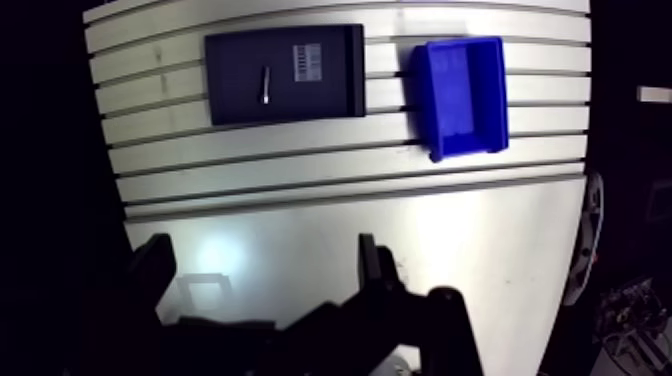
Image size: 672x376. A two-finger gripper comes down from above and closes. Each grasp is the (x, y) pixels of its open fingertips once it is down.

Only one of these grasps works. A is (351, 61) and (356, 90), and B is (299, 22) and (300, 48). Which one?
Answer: B

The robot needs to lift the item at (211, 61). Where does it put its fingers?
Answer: [[283, 22], [284, 49]]

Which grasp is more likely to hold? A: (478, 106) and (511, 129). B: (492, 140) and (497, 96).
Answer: A

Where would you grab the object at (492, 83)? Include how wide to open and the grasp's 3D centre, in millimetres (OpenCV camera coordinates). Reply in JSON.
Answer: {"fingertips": [[476, 97], [512, 97]], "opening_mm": 56, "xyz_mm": [222, -138, 478]}

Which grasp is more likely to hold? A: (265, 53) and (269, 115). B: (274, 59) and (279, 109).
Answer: A

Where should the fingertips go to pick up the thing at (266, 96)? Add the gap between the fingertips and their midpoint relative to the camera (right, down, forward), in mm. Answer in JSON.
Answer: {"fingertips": [[252, 84], [277, 85]], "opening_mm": 35, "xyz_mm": [-91, -155, 502]}

